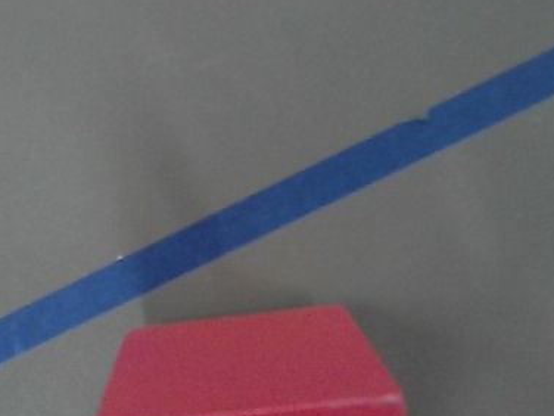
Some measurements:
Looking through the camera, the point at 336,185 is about 16.3 cm away.
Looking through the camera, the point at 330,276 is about 16.7 cm away.
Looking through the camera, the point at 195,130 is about 15.9 cm away.
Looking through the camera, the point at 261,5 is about 15.5 cm away.
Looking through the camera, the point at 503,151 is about 16.6 cm away.
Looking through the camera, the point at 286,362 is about 13.3 cm away.
